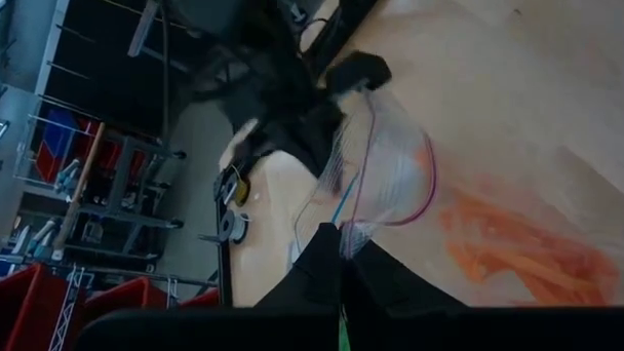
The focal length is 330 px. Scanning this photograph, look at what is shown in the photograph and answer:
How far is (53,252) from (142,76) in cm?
208.9

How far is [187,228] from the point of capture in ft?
10.458

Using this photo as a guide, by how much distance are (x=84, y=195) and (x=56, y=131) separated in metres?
0.893

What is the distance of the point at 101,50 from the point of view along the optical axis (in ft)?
12.013

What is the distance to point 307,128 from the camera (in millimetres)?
322

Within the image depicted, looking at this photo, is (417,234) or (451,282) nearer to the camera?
(451,282)

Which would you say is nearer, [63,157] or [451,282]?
[451,282]

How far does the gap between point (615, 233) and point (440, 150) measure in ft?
0.555

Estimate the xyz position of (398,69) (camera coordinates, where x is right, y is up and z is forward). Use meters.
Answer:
(0.121, 0.148, 0.464)

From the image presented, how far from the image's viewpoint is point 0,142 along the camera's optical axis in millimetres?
3501

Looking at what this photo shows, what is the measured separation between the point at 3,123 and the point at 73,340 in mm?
3713

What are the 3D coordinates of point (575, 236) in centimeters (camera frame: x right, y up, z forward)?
(20.0, -4.6, 24.8)

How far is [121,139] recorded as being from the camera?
3581 mm

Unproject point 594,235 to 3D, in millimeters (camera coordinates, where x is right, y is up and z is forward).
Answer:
(207, -44, 239)

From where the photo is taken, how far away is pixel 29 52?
11.714ft

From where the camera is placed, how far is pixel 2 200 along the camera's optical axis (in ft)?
11.224

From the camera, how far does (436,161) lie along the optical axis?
368 mm

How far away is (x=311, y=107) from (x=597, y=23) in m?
0.256

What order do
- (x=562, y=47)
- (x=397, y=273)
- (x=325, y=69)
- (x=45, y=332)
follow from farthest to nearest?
1. (x=45, y=332)
2. (x=325, y=69)
3. (x=562, y=47)
4. (x=397, y=273)

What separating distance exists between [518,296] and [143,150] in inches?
158.71

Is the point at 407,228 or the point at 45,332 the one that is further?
the point at 45,332

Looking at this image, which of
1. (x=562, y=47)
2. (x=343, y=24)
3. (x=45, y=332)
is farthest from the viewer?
(x=45, y=332)

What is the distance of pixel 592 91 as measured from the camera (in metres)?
0.269
